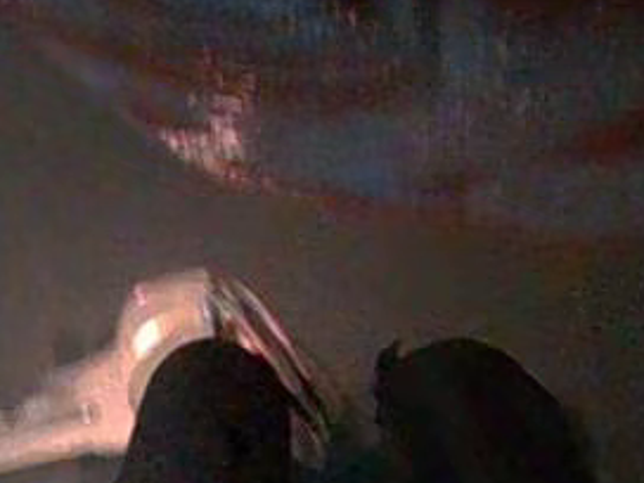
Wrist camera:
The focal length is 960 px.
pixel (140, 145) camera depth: 13.7 cm
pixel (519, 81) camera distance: 13.8 cm
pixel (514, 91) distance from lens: 13.8 cm
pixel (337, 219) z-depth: 13.1 cm
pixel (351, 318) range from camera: 12.6 cm
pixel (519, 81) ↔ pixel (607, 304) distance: 3.4 cm
